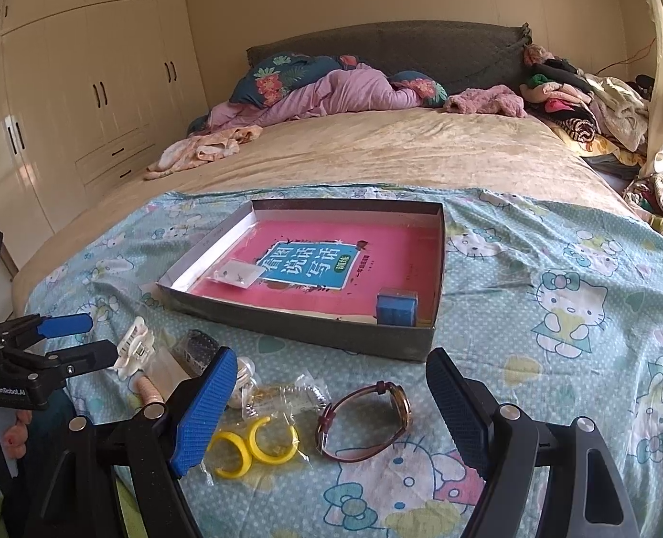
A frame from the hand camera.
Tell me how far into the scene the wide bed located at (381, 152) sits, measured from the camera. A rough figure will do. Use a full sentence.
The distance between the lens and the wide bed located at (381, 152) is 69 centimetres.
Could you estimate how far the point at (209, 108) is from the camera? A rough figure will do. Use a full sentence.
The point at (209, 108) lies at roughly 258 centimetres from the camera.
Would the dark padded headboard located at (381, 48) be farther from the viewpoint than the cartoon-cat sheet located at (548, 344)? Write 1 for yes and 0 for no.
1
